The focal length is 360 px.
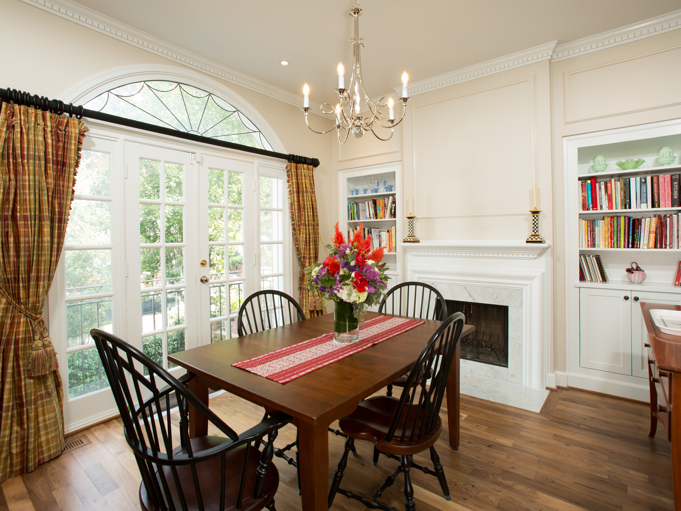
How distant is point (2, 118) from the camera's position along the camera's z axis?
2.08 m

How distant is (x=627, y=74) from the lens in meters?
2.69

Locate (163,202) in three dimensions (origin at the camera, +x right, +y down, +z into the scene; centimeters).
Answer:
(-138, -41, 288)

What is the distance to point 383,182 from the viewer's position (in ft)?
13.6

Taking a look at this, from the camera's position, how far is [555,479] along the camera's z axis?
1.87m

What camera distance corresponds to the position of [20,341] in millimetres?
2111

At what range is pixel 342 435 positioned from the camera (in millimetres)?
2275

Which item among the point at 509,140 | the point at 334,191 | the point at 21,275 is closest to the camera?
the point at 21,275

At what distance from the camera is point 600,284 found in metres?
2.83

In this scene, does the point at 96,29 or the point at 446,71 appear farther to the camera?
the point at 446,71

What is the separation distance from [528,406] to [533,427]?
1.07ft

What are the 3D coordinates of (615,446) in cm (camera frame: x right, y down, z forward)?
(167, 115, 214)

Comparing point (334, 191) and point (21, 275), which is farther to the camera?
point (334, 191)

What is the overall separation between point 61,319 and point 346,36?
2817 millimetres

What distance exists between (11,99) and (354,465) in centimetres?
286

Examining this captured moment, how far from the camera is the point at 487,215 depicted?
323 cm

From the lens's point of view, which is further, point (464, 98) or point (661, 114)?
point (464, 98)

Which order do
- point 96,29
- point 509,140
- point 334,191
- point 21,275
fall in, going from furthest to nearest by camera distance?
point 334,191 > point 509,140 > point 96,29 > point 21,275

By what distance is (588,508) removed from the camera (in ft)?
5.43

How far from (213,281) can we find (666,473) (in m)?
3.28

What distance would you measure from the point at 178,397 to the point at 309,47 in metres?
2.76

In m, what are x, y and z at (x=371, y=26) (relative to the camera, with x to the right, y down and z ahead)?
(0.23, -1.67, 2.63)

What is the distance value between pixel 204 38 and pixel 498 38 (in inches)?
90.0
